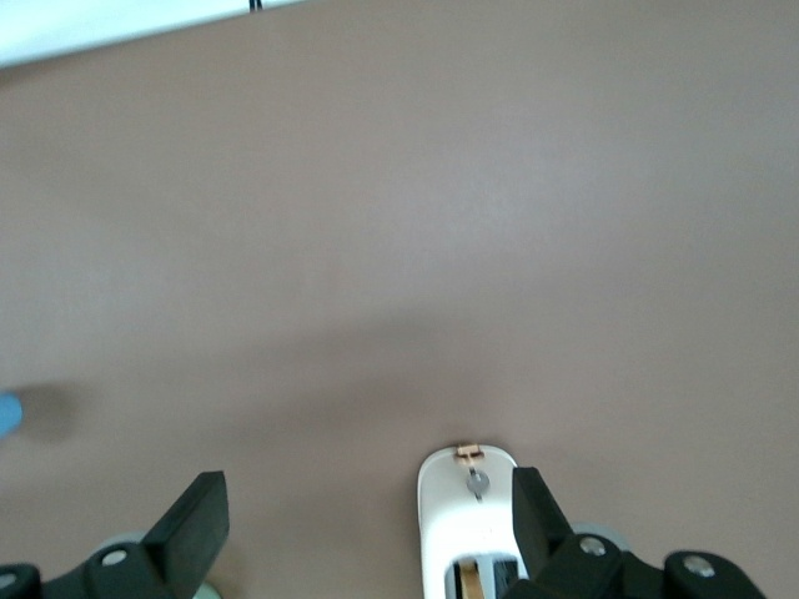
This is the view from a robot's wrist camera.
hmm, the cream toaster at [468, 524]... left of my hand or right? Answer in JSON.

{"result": "right"}

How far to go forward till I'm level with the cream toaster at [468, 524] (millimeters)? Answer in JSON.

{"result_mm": 310}

